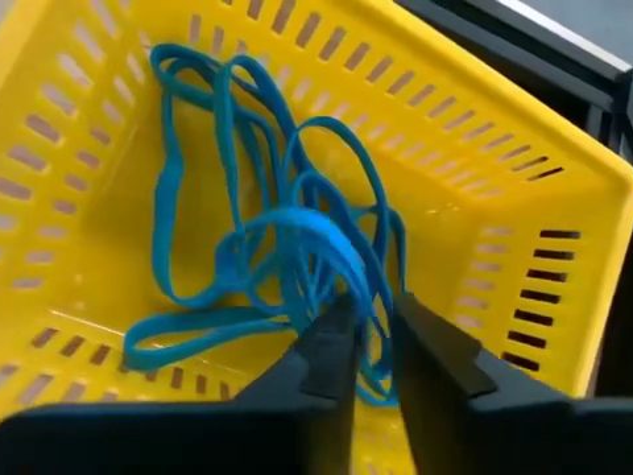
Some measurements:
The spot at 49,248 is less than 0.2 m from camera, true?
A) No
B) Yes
B) Yes

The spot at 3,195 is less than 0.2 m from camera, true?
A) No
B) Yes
B) Yes

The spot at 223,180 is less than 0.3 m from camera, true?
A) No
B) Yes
B) Yes

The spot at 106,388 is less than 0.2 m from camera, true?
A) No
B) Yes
B) Yes

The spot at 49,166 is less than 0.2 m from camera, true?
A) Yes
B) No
A) Yes

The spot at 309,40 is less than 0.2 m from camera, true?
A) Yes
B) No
A) Yes

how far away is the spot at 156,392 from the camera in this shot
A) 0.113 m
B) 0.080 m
A) 0.113 m

